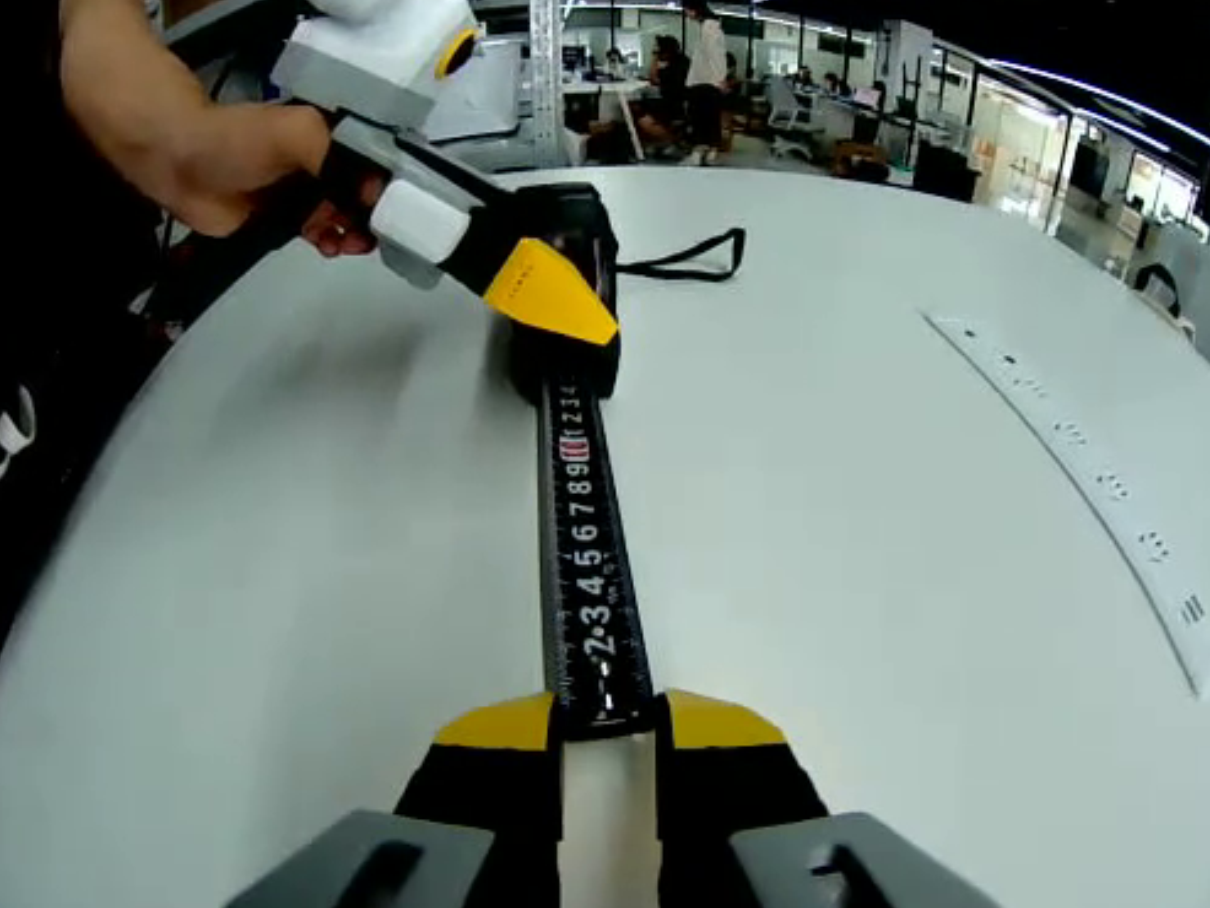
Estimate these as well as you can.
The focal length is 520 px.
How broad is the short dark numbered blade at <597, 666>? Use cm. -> Close to 2.4 cm.
